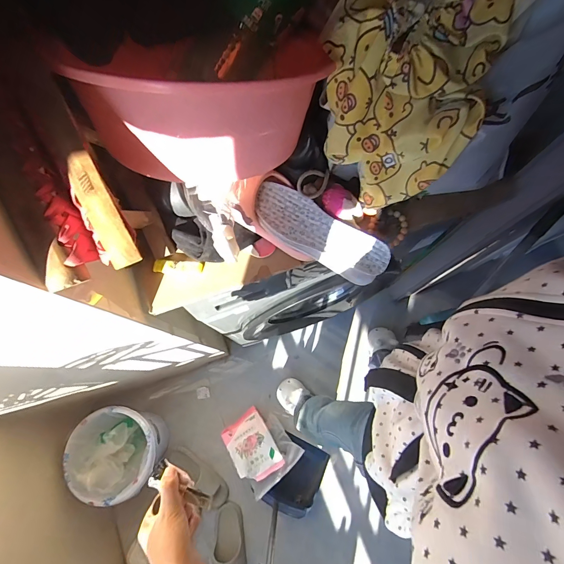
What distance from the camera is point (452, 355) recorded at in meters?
0.270

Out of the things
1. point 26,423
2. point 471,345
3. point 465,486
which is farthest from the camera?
point 26,423

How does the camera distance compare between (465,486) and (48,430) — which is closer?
(465,486)

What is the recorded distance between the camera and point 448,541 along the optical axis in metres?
0.185

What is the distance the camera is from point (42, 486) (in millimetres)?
1003

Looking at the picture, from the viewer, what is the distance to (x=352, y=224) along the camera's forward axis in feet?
1.836

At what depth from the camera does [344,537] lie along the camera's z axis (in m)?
1.152

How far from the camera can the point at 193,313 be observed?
0.618 metres

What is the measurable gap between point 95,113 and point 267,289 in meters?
0.388

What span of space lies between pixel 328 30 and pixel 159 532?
1.994ft

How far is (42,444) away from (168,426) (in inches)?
15.60

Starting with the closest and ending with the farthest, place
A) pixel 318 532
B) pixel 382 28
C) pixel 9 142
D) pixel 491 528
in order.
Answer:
pixel 491 528
pixel 9 142
pixel 382 28
pixel 318 532

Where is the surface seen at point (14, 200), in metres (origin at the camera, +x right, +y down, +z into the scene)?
(-0.246, -0.075, 0.303)

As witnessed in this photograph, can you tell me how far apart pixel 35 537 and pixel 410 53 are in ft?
4.762

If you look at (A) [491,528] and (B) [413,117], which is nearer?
(A) [491,528]

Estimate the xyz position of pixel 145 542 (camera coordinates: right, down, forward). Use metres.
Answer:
(-0.156, 0.298, 0.375)

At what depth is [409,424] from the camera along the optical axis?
0.405 metres

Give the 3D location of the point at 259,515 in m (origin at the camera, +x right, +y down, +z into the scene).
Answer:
(-0.080, 0.823, 1.162)

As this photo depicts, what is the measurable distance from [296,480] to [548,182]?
113.3 centimetres

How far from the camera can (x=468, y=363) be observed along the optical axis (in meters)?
0.251

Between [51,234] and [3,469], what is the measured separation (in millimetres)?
944

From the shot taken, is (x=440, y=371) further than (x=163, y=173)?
No

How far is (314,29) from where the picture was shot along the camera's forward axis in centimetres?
46.4
